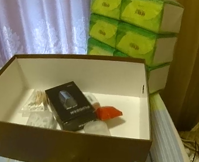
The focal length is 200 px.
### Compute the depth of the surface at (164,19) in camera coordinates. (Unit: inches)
Roughly 17.6 in.

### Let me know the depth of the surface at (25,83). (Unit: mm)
564 mm, roughly.

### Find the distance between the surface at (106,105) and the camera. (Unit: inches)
I'd estimate 20.3 in.

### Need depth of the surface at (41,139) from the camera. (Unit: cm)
I'd say 31.0 cm.

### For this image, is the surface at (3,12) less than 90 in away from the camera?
yep

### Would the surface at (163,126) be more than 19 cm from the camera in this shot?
yep

